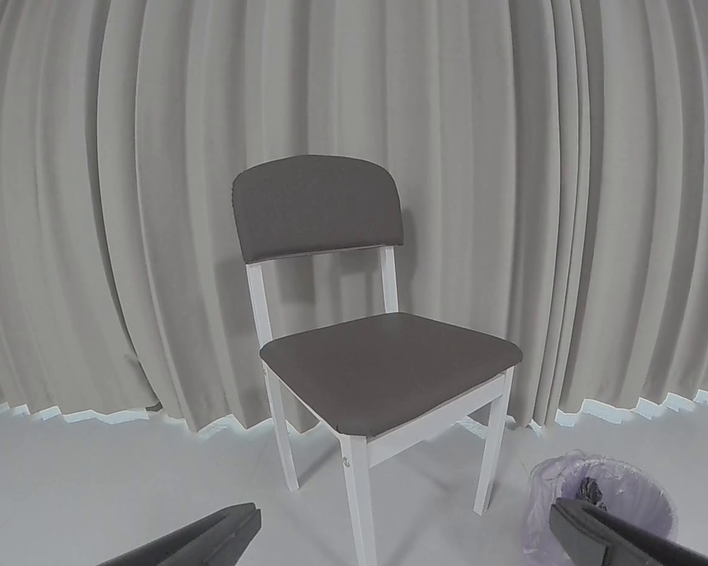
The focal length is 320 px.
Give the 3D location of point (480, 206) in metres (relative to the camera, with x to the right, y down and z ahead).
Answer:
(0.343, -0.222, 0.841)

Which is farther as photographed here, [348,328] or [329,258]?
[329,258]

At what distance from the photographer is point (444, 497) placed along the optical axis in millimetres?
653

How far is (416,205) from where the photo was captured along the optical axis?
2.813 feet

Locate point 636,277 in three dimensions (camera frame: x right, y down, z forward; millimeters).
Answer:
(944, -66, 827)

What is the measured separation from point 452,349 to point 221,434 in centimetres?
89.4

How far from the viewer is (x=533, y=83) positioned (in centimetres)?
75.1

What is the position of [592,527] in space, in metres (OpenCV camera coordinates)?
(0.058, 0.058, 0.048)

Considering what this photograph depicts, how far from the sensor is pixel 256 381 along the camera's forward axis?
39.11 inches

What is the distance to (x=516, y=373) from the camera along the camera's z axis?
899 millimetres

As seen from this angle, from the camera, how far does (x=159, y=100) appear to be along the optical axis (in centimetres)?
84.3

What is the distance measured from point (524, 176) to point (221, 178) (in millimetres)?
852

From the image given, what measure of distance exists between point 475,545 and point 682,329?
3.472 feet

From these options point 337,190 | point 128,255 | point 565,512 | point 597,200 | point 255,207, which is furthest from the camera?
point 128,255

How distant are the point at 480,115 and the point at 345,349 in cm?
72.8

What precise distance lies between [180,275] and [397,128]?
0.77 m

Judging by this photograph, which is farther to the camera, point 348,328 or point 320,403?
point 348,328

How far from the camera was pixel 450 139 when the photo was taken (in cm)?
80.1

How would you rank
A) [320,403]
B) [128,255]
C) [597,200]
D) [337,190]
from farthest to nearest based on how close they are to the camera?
[128,255] > [597,200] > [337,190] > [320,403]

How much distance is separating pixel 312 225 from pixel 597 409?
3.992 ft

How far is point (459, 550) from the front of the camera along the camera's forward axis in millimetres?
491

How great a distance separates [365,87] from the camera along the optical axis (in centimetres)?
80.6
